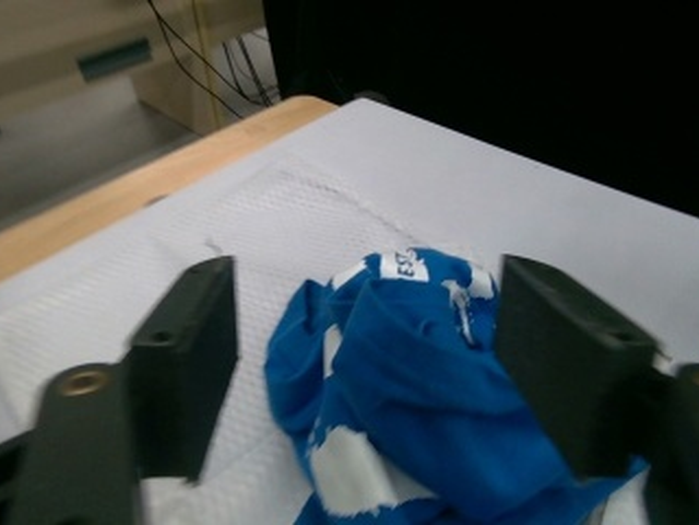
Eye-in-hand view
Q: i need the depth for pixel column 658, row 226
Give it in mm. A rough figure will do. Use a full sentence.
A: The depth of pixel column 658, row 226 is 365 millimetres.
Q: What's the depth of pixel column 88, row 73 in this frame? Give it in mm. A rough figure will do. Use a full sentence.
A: From where the picture was taken, pixel column 88, row 73 is about 1247 millimetres away.
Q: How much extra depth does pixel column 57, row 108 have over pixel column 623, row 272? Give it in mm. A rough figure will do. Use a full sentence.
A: The camera's distance to pixel column 57, row 108 is greater than its distance to pixel column 623, row 272 by 1490 millimetres.
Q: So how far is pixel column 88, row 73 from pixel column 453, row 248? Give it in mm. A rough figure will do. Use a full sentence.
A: Pixel column 453, row 248 lies at a distance from pixel column 88, row 73 of about 1299 millimetres.
